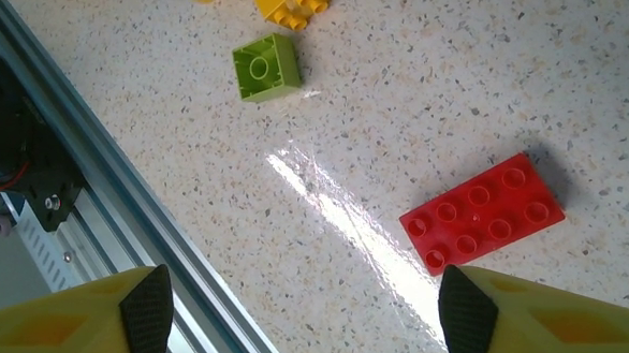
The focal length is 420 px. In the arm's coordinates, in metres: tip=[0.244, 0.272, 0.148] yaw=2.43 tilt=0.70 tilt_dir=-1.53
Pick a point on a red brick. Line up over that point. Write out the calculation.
Red brick: pixel (483, 211)
Spot straight below the gripper: (431, 210)
Error right in the image ~ 0.023 m
Error up in the image ~ 0.001 m
Image right, in the arm's axes = (cos(yaw), sin(yaw)) = (cos(2.43), sin(2.43)) = (-0.757, 0.653)
Image up, in the arm's axes = (-sin(yaw), cos(yaw)) = (-0.653, -0.757)
Move = error right * image right + error up * image up = 0.023 * (-0.757, 0.653) + 0.001 * (-0.653, -0.757) = (-0.018, 0.014) m
New position = tip + move = (0.244, 0.272) + (-0.018, 0.014) = (0.226, 0.286) m
Length of the move = sqrt((-0.018)**2 + 0.014**2) = 0.023 m
Lined up to begin with (within 0.02 m)? 0.023 >= 0.02, so no
